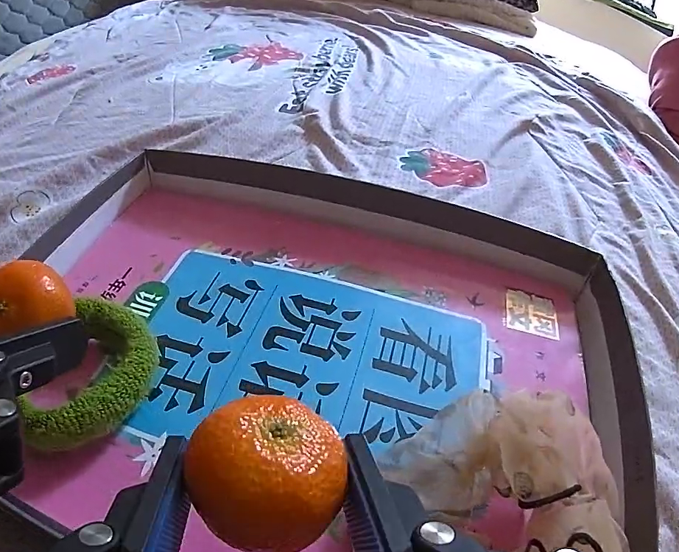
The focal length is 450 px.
How far does the tray at x=597, y=265 lie from the point of view of this shot? Reply in plain English.
Answer: Approximately 241 millimetres.
How far does the pale toy at x=529, y=457 lie from the point of view of this shot? Reply in plain English.
Answer: Approximately 121 millimetres.
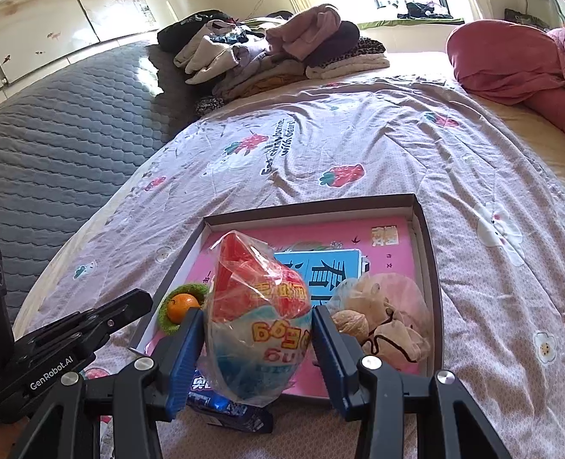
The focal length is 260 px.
How far does the wrapped egg toy at x=261, y=331 lie from the point of view of this shot? Reply in plain English.
Answer: Approximately 92 millimetres.
How far does the spot at x=185, y=272 lie from the point of view of this shot? Reply in plain English.
Answer: Approximately 336 millimetres.
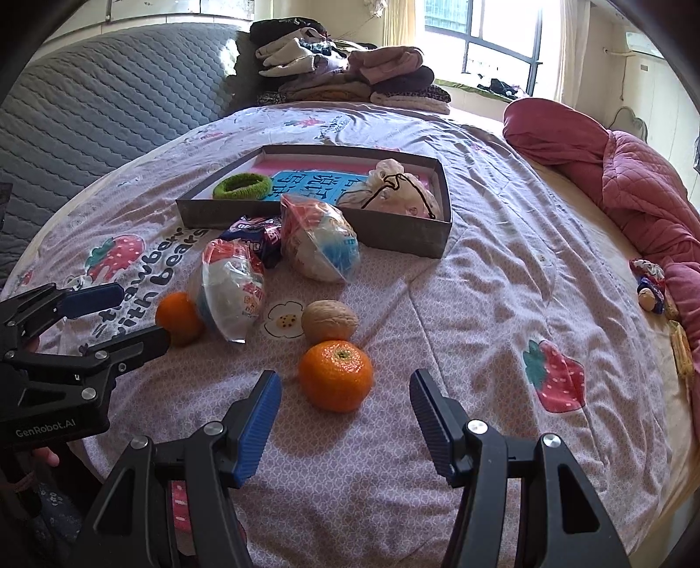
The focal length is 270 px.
How far does the grey tray at x=407, y=238 lie from the point of view of this shot? Reply in plain English.
Answer: Approximately 226 millimetres.
How far does the white pouch at x=394, y=192 lie from the point of view of this shot? Reply in plain English.
Answer: Approximately 229 millimetres.
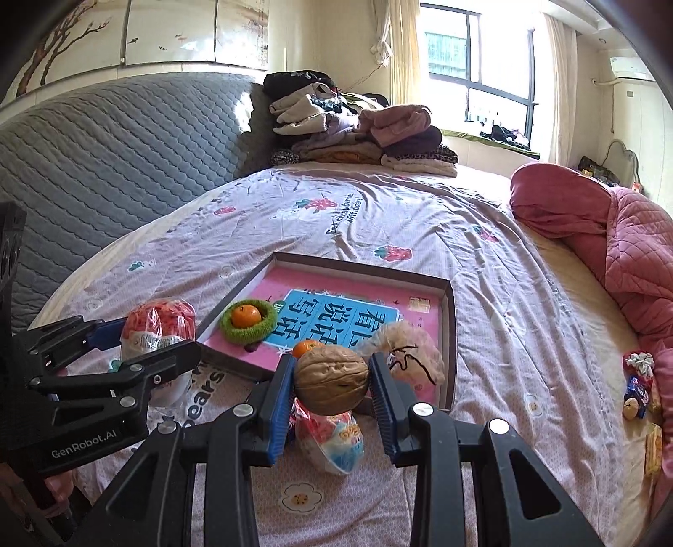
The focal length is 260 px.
How far does the walnut at x=330, y=379 lie from the point of view of this shot? Reply in plain English.
Answer: Approximately 99 millimetres.
How far does the spot at x=250, y=375 lie from the point of view of this shot? Reply in plain English.
Answer: Approximately 261 millimetres.
